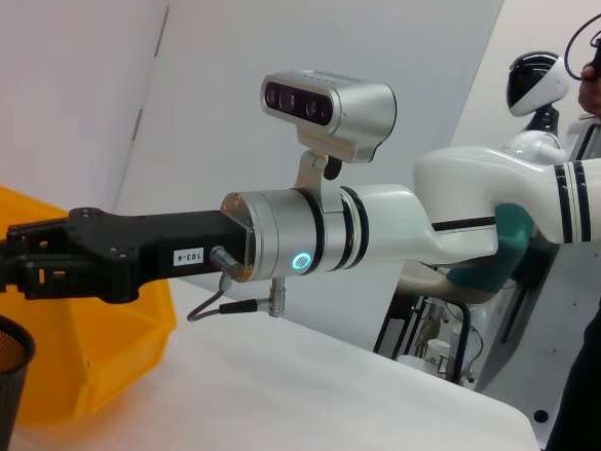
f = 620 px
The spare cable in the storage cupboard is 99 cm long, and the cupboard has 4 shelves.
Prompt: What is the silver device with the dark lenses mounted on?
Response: On top of the robot arm

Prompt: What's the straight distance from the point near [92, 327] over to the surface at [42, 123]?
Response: 232 millimetres

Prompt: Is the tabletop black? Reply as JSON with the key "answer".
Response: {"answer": "no"}

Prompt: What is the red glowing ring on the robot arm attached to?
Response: The ring glows blue, not red; it's on the arm's silver section.

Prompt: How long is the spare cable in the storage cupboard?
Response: 99 cm

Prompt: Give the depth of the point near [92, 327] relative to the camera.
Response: 538 millimetres

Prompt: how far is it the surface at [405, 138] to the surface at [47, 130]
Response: 415 millimetres

